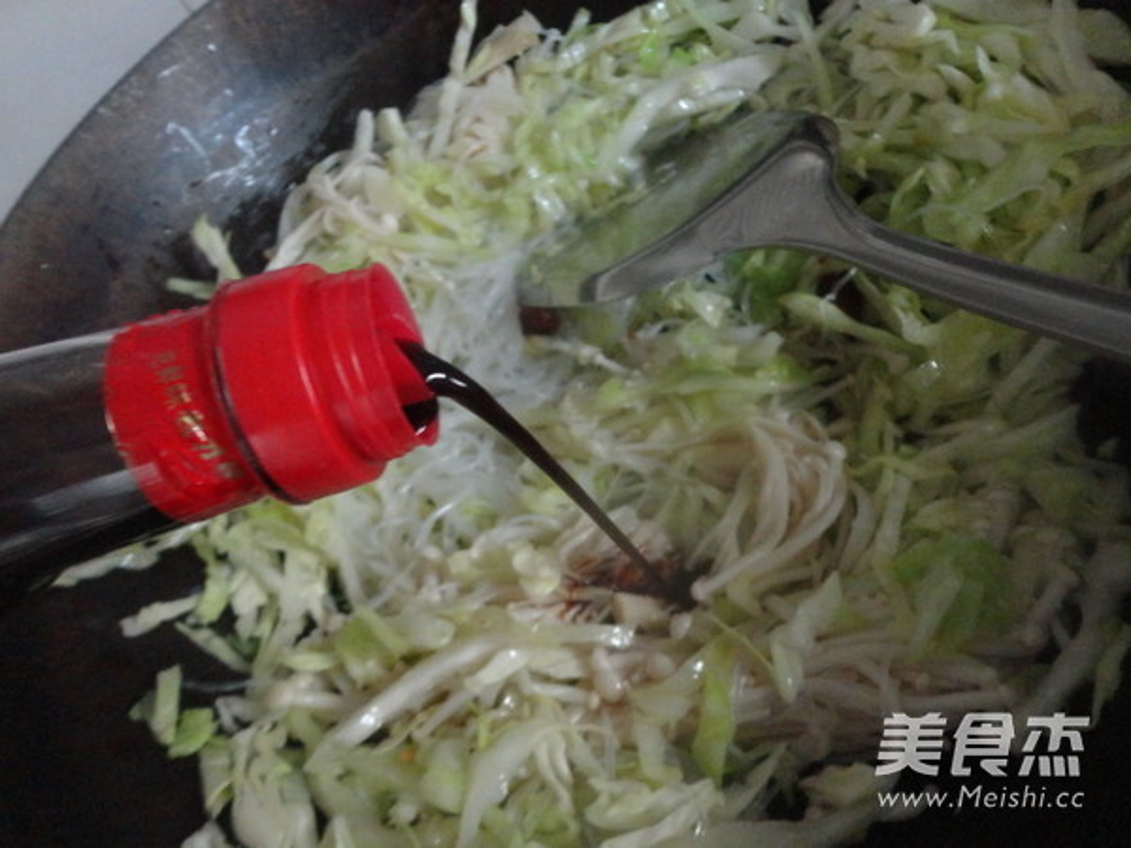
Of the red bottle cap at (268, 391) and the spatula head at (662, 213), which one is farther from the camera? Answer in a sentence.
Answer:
For the spatula head at (662, 213) versus the red bottle cap at (268, 391), the deeper object is the spatula head.
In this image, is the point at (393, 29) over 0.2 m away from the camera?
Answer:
yep
